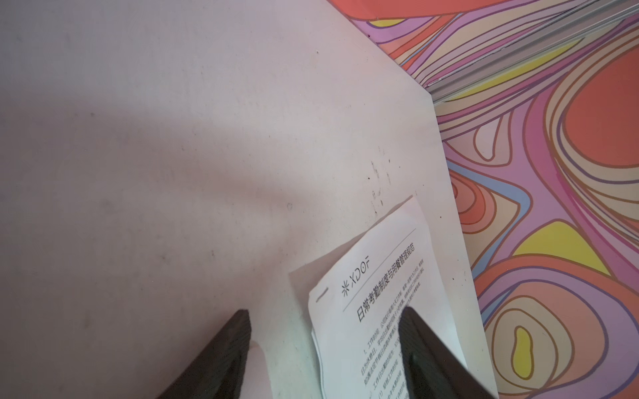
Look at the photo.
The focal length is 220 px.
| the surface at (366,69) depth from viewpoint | 0.248m. |
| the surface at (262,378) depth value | 0.102m. |
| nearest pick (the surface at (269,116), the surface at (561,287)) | The surface at (269,116). |
